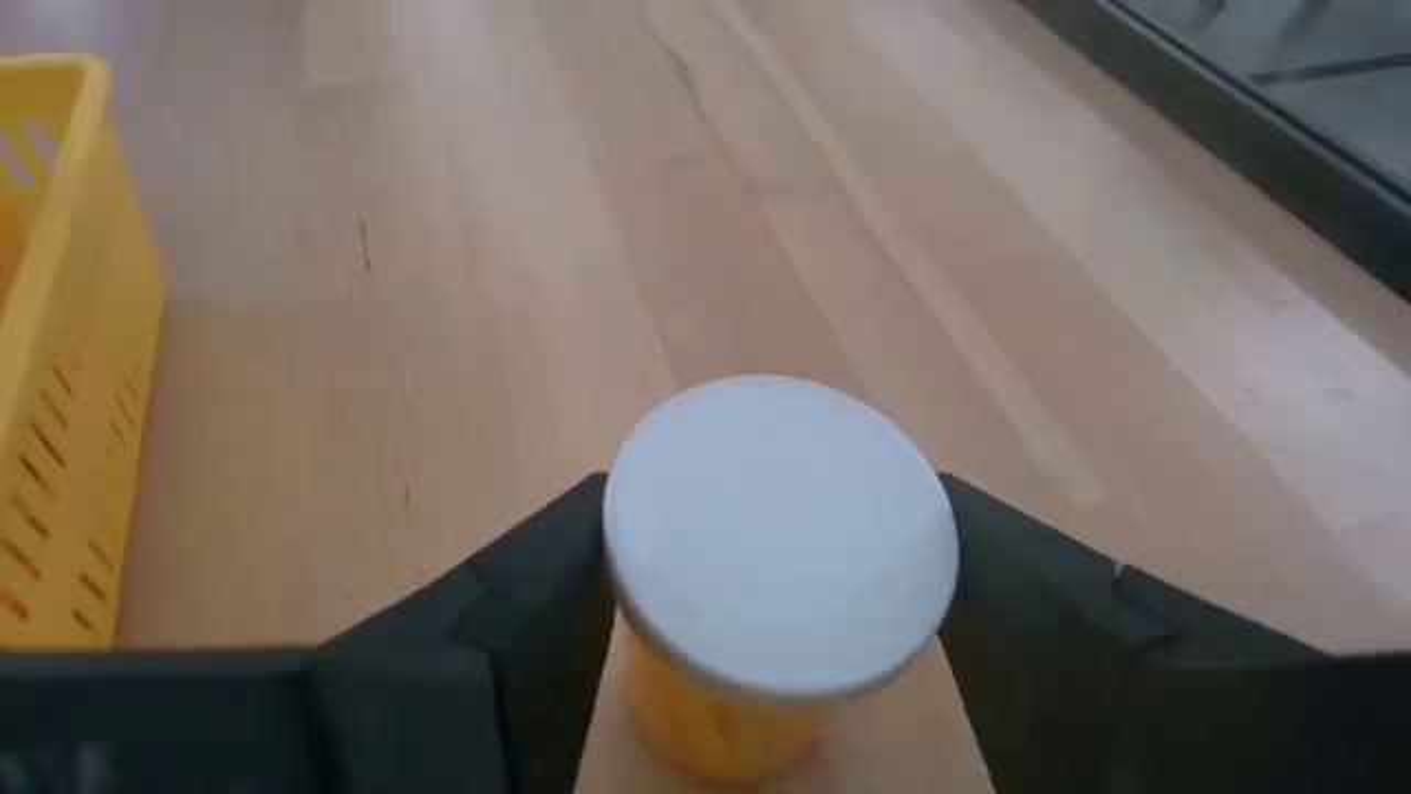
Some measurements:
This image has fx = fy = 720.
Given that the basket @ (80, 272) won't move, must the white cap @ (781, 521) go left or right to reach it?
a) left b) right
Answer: a) left
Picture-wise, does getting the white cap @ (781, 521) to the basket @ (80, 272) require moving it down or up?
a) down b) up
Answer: b) up
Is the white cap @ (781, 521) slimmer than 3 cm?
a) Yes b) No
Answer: b) No
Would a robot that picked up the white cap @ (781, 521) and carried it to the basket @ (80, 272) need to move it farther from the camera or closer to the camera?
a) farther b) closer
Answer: a) farther
